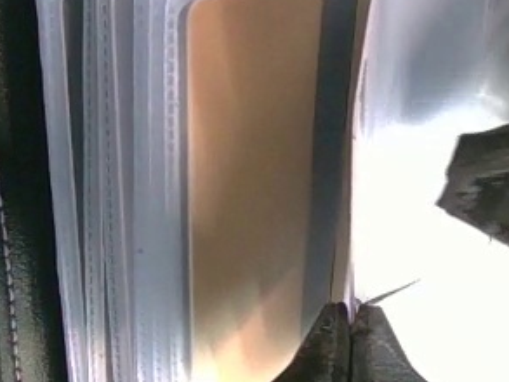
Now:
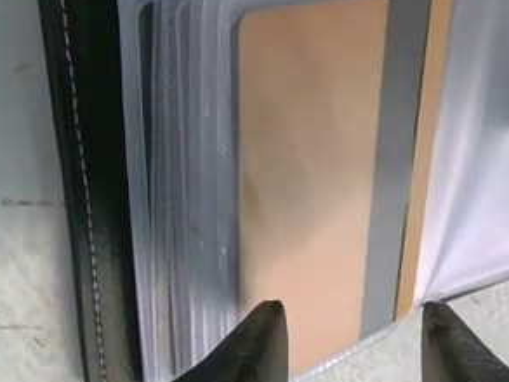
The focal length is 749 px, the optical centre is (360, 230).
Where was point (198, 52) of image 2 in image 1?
[138, 43]
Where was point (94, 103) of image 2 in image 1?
[8, 108]
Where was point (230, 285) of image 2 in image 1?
[180, 313]
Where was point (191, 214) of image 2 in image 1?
[130, 231]
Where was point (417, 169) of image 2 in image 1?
[355, 165]
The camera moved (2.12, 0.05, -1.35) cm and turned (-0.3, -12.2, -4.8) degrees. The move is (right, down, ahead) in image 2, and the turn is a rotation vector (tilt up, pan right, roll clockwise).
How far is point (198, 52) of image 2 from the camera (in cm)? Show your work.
Match in image 1: (138, 43)
Lens distortion: small
Without the rotation = (138, 43) rotated by (0.3, 12.2, 4.8) degrees = (319, 35)
Shift in x = 319 - 198 = 121 px
Pixels from centre = 319 - 360 = -41 px
Depth = (focal length * move right - pixels from centre * move ahead) / shift = (749 * 2.12 - (-41) * (-1.35)) / 121 = (1587.88 - 55.35) / 121 = 1532.53 / 121 = 12.7 cm
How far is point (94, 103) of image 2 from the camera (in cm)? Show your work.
Match in image 1: (8, 108)
Lens distortion: small
Without the rotation = (8, 108) rotated by (0.3, 12.2, 4.8) degrees = (198, 92)
Shift in x = 198 - 94 = 104 px
Pixels from centre = 198 - 360 = -162 px
Depth = (focal length * move right - pixels from centre * move ahead) / shift = (749 * 2.12 - (-162) * (-1.35)) / 104 = (1587.88 - 218.7) / 104 = 1369.18 / 104 = 13.2 cm
